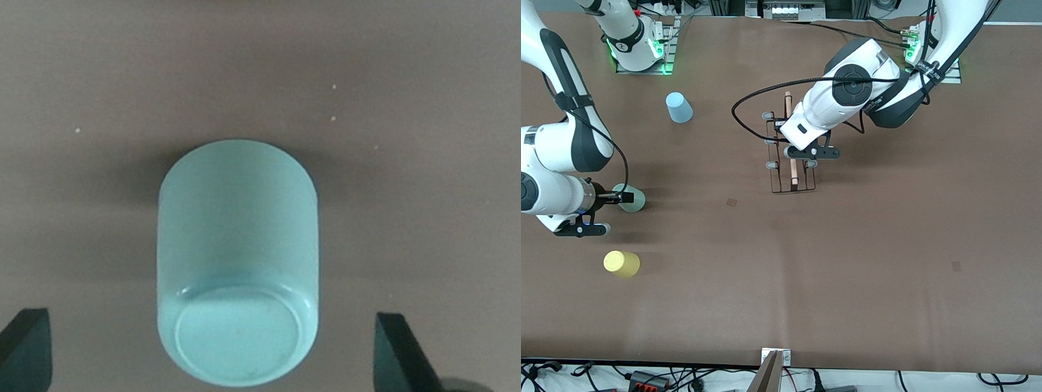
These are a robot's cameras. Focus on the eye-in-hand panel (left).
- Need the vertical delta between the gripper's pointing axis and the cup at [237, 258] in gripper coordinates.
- 0.011 metres up
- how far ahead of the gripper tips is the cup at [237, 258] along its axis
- 0.025 metres
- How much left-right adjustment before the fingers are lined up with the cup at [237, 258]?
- 0.006 metres right
